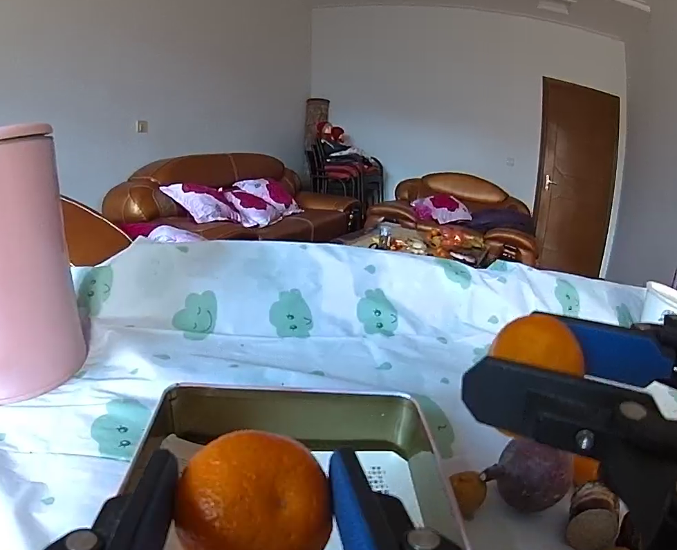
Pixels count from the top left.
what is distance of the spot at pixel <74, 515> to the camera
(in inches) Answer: Measured from the camera, the spot at pixel <74, 515> is 6.3 in away.
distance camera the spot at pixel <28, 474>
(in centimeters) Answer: In camera coordinates, the spot at pixel <28, 474> has a depth of 17.8 cm.
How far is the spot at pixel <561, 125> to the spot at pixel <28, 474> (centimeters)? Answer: The 3D distance between the spot at pixel <561, 125> and the spot at pixel <28, 474> comes to 477.1 cm.
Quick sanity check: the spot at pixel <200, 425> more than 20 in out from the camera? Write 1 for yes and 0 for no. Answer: 0
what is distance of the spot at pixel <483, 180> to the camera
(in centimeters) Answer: The spot at pixel <483, 180> lies at roughly 402.0 cm from the camera.
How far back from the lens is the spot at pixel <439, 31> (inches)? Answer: The spot at pixel <439, 31> appears at a camera distance of 157.3 in.
